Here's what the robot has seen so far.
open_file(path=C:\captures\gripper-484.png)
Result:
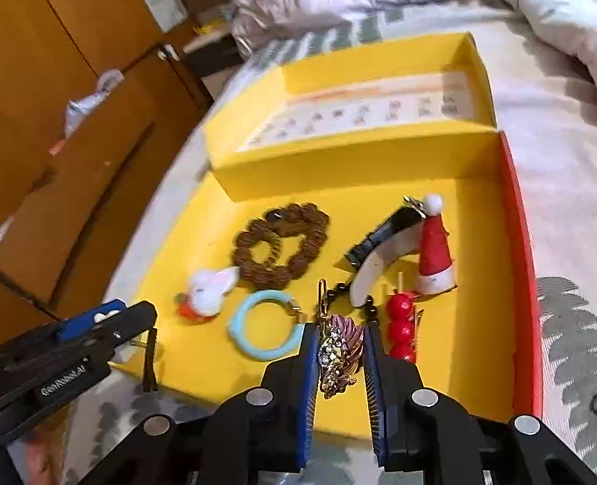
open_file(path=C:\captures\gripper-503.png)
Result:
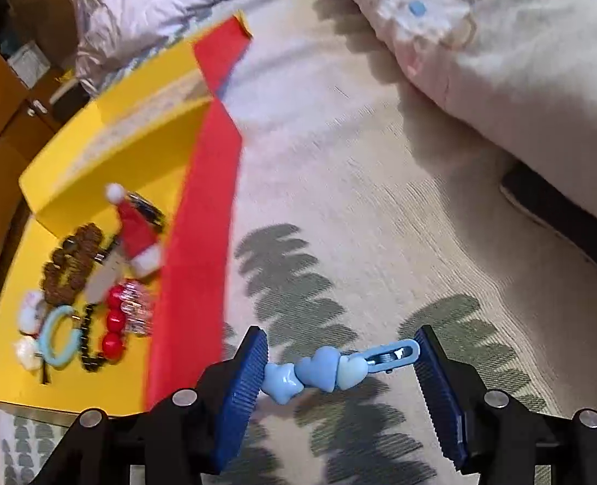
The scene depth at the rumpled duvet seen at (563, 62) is 11.1cm.
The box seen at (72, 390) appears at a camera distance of 21.7cm.
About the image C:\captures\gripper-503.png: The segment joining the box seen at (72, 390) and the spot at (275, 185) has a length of 24.2cm.
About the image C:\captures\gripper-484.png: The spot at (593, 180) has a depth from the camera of 22.5cm.
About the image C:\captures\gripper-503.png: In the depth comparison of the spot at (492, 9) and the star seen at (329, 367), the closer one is the star seen at (329, 367).
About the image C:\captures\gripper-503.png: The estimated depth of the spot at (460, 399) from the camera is 7.1cm.
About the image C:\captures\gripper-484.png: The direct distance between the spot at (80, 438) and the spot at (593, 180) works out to 62.2cm.
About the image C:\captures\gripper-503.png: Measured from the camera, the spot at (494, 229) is 17.9cm away.
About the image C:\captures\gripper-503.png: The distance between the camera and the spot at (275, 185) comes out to 25.2cm.
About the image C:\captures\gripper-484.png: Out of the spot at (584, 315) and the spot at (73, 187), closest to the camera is the spot at (584, 315).
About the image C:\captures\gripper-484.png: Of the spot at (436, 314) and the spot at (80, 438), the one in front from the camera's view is the spot at (436, 314).
